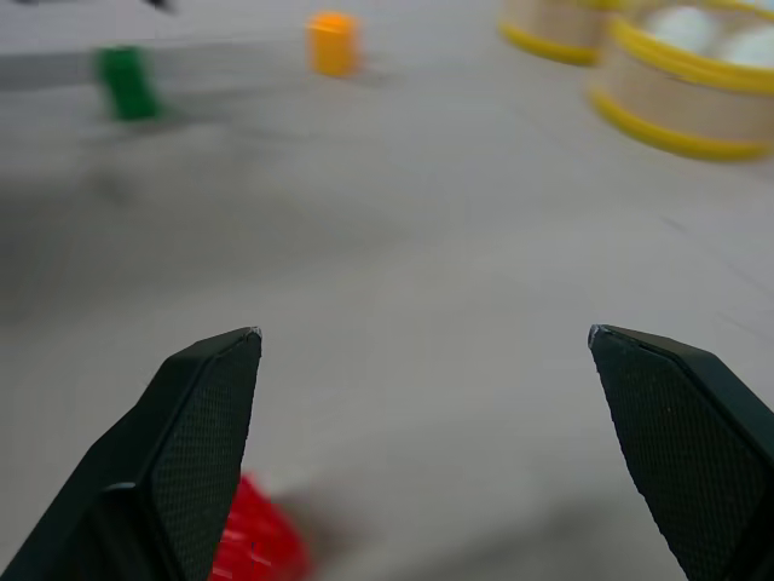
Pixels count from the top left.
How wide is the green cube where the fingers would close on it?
2.9 cm.
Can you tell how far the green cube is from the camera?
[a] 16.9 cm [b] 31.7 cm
b
